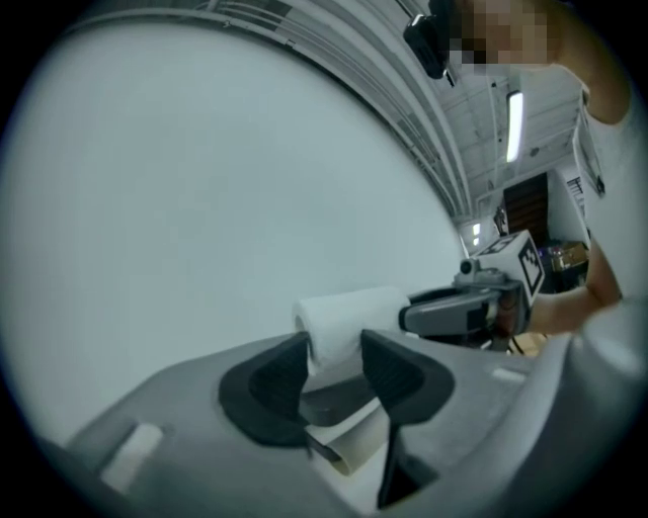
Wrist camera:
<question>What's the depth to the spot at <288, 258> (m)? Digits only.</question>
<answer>0.198</answer>
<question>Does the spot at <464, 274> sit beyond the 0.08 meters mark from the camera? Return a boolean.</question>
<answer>true</answer>
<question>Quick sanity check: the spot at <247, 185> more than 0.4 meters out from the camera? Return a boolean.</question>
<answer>false</answer>
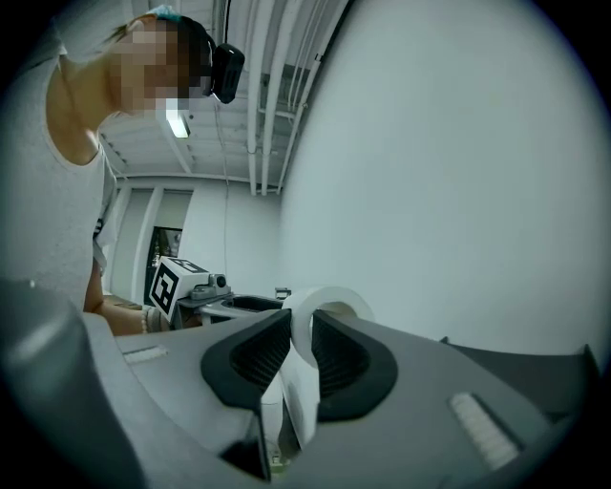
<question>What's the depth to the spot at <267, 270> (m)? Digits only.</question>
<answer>2.031</answer>
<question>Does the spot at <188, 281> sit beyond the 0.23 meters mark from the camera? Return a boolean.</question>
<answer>false</answer>
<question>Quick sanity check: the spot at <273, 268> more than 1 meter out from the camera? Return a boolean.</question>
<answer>true</answer>
